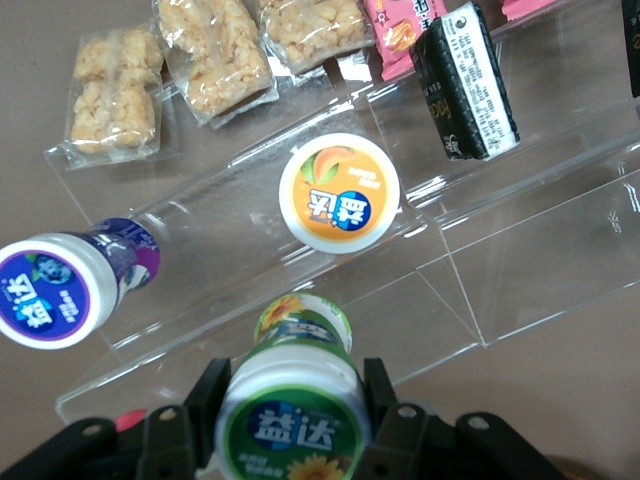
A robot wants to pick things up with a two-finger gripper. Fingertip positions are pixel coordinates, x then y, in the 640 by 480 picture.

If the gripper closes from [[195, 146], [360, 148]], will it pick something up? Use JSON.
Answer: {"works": false, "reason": "finger_hits_object"}

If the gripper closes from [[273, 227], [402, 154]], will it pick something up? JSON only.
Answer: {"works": true}

